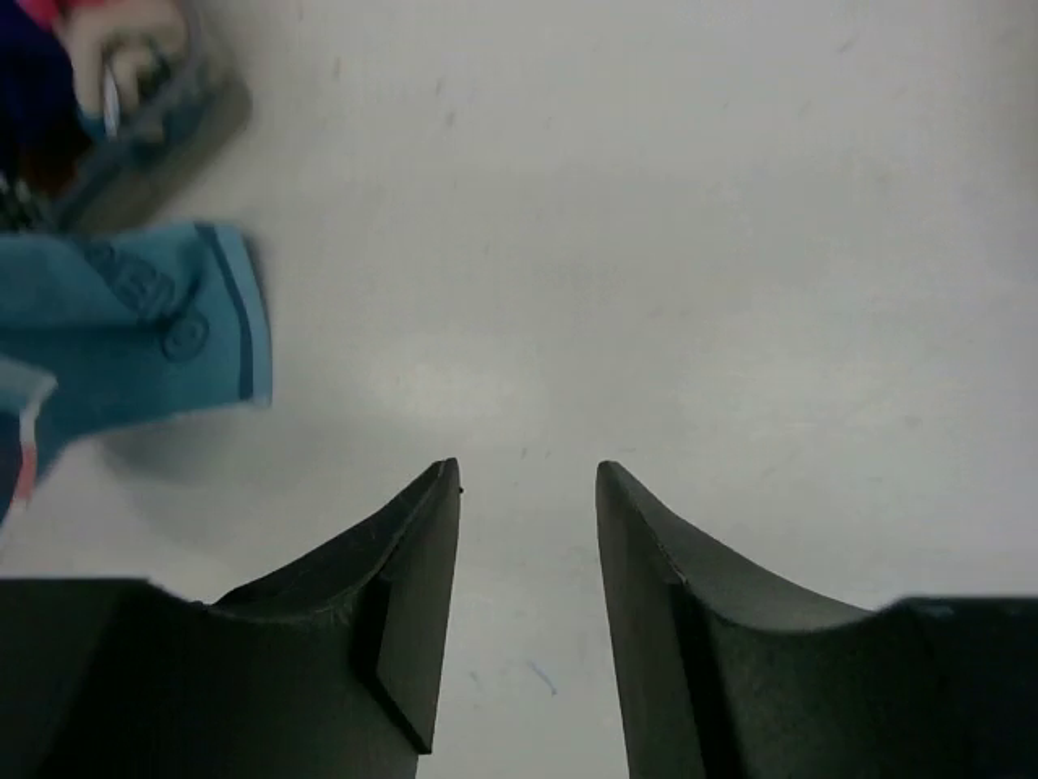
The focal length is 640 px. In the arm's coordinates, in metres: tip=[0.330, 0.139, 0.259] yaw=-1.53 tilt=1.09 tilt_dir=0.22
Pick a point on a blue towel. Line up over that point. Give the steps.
Blue towel: at (138, 331)
Going straight down, the gripper lands at: (669, 502)
Error right in the image ≈ -0.356 m
Error up in the image ≈ 0.121 m
Image right, in the arm's axes = (cos(yaw), sin(yaw)) = (cos(-1.53), sin(-1.53)) = (0.041, -0.999)
Image up, in the arm's axes = (-sin(yaw), cos(yaw)) = (0.999, 0.041)
Move = error right × image right + error up × image up = -0.356 × (0.041, -0.999) + 0.121 × (0.999, 0.041) = (0.106, 0.361) m
Target = tip + move = (0.330, 0.139) + (0.106, 0.361) = (0.436, 0.500) m
Distance to move = √(0.106² + 0.361²) = 0.376 m
Lined up before moving (within 0.02 m)? 0.376 ≥ 0.02, so no
